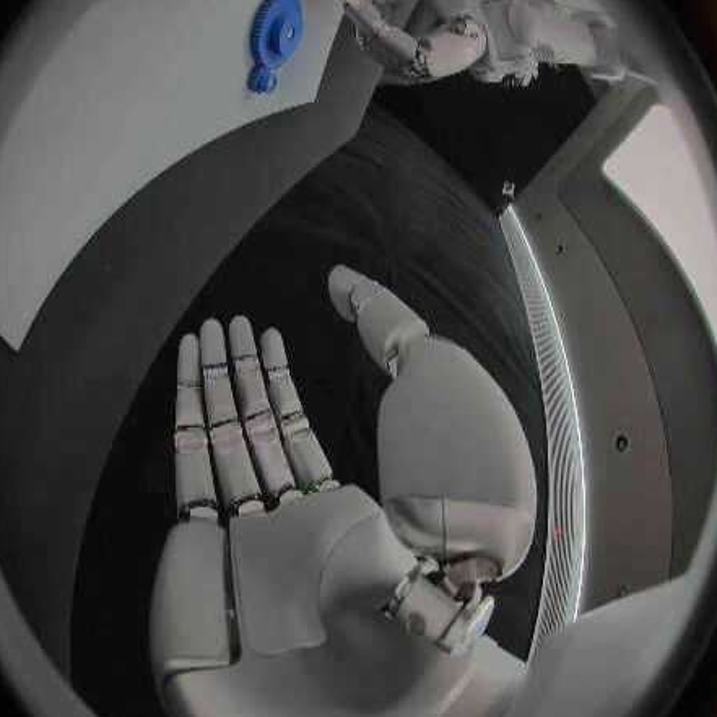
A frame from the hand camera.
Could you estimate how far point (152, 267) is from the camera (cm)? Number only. 13.2
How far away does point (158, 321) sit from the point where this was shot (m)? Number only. 0.172
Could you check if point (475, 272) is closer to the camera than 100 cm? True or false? False
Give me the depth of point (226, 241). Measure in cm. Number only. 24.7
